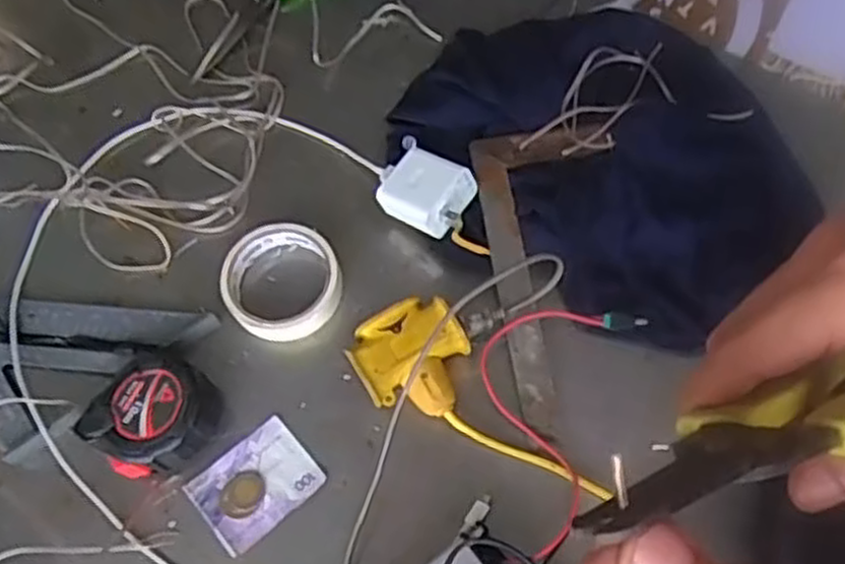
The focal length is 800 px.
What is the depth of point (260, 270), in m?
0.60
